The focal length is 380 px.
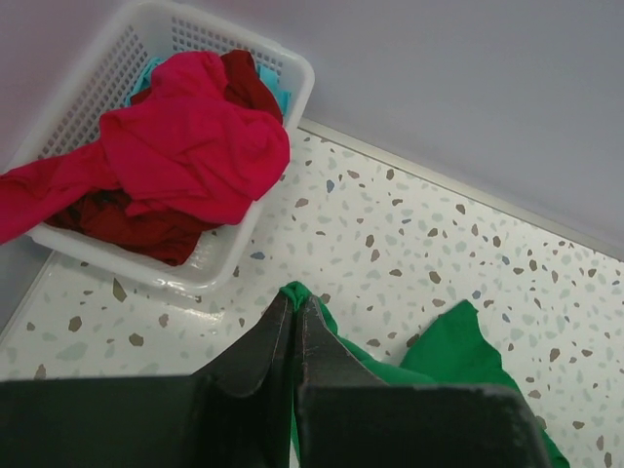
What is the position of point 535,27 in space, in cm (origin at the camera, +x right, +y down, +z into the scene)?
(21.8, -20.9, 37.6)

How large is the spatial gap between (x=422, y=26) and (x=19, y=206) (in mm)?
470

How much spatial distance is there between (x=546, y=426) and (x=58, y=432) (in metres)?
0.667

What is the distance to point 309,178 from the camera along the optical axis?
0.581m

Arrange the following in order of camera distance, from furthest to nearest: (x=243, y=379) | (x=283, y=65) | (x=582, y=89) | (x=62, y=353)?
(x=283, y=65), (x=62, y=353), (x=582, y=89), (x=243, y=379)

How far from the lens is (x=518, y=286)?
1.954 feet

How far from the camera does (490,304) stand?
1.894 ft

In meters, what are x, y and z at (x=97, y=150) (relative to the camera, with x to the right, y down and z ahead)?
(-0.260, -0.102, 0.444)

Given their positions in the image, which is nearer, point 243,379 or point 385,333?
point 243,379

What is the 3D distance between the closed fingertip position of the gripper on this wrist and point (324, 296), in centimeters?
39.0

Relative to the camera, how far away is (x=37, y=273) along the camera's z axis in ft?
1.548

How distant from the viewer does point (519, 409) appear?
1.26 inches

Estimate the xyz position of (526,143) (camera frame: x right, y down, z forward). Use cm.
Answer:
(28.6, -12.9, 52.0)

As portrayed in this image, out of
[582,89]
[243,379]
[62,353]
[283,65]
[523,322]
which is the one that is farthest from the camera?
[523,322]

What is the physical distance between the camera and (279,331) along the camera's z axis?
10.2 cm

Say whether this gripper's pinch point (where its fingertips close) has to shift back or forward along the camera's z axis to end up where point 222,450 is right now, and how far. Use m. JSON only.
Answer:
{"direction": "back", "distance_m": 0.103}

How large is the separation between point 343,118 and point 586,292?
0.486 metres

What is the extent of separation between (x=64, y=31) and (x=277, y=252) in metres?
0.351

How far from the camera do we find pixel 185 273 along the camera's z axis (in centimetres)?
47.7

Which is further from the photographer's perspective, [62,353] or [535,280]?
[535,280]

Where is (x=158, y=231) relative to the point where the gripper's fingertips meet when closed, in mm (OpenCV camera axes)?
(-184, -31, 308)

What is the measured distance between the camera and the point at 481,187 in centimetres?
63.1

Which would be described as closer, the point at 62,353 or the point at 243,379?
the point at 243,379

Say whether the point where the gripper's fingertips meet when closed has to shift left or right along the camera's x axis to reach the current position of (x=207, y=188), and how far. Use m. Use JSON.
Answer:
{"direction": "left", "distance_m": 0.121}

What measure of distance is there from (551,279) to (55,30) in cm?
74.3

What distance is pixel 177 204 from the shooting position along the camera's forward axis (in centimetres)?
45.3

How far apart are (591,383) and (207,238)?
0.610 metres
